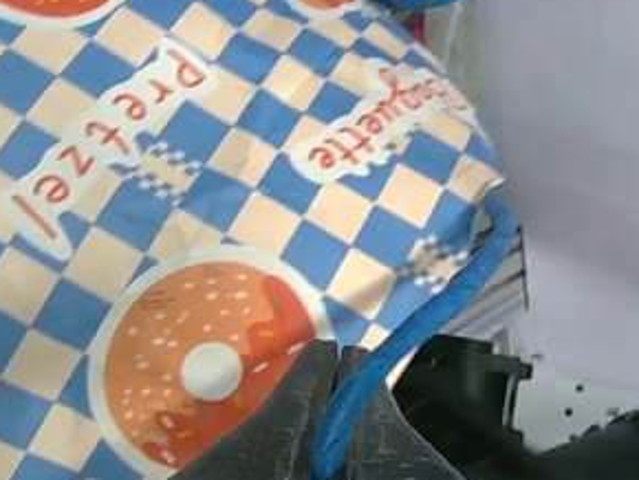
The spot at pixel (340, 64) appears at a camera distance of 20 cm.
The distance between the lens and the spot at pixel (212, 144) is 18 cm.
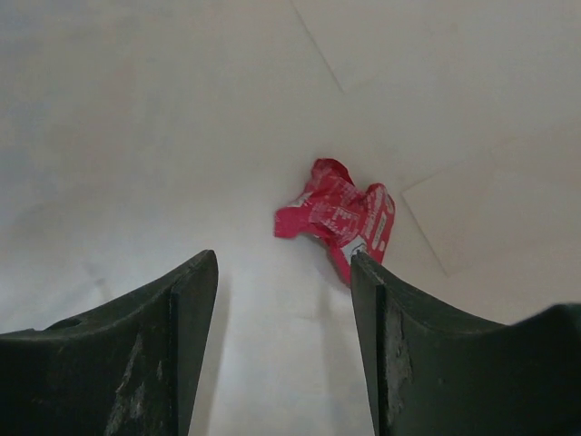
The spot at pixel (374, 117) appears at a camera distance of 30 cm.
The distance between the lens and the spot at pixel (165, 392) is 9 cm.
